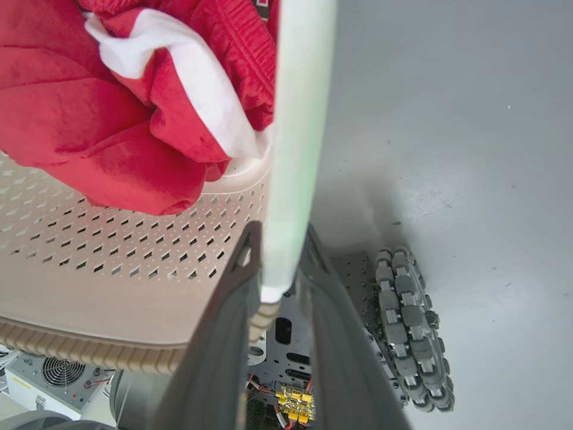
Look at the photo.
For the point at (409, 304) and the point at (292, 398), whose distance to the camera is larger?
I think the point at (292, 398).
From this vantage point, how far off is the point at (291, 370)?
It's roughly 46.0 centimetres from the lens.
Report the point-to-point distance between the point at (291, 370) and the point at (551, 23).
It's about 52.5 centimetres.
